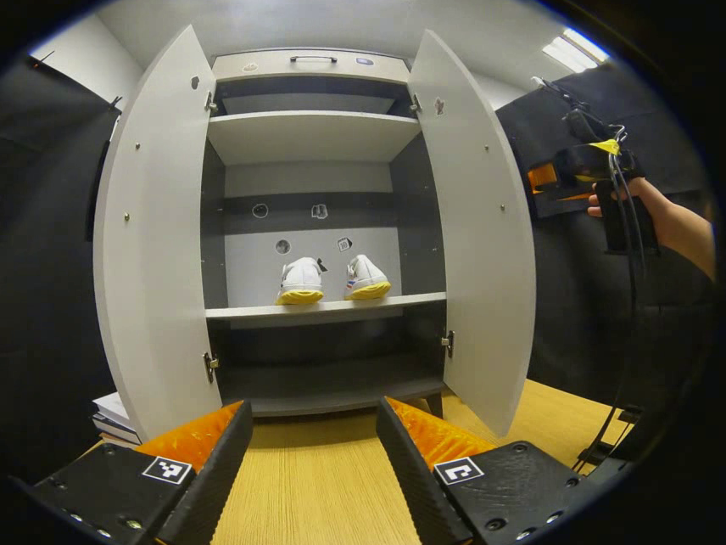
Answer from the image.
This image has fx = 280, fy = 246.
Estimate how far the surface at (460, 464) lies from the surface at (118, 222) in the physical scene.

294 mm

How far into the scene is the surface at (369, 177), counting from the camera?

744 mm

What depth does the camera see the surface at (118, 222) at?

160 mm

Given 100 mm, is the surface at (140, 312) nearer the camera than that? (Y/N)

N

Depth to the surface at (210, 301), please.

480 mm

